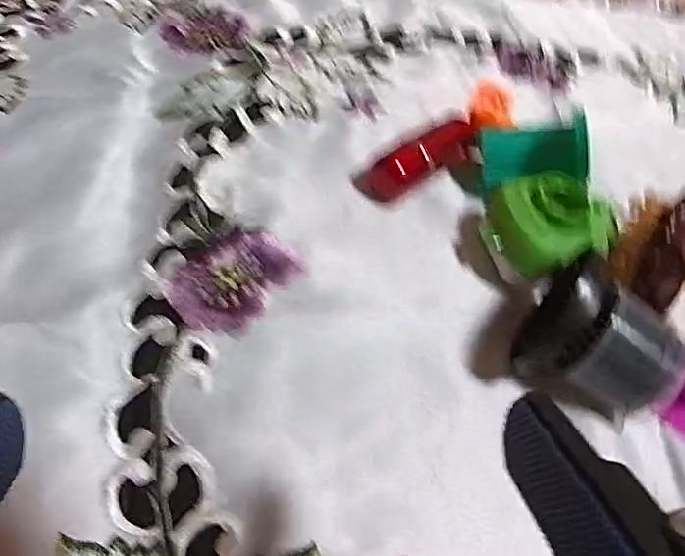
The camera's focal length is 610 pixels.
How far is the point at (268,392) from where the picture was taken (millimetres)? Answer in JSON.

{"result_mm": 231}

Point to a white embroidered cloth, then give the depth in millimetres. Answer in JSON.

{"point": [333, 348], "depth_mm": 247}

Find the black-and-grey jar and give the pixel. Answer in JSON.

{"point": [599, 342]}

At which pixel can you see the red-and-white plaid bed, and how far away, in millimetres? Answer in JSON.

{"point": null, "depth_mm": null}

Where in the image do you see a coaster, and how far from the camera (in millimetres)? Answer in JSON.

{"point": null, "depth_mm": null}

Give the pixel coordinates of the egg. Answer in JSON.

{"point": null}

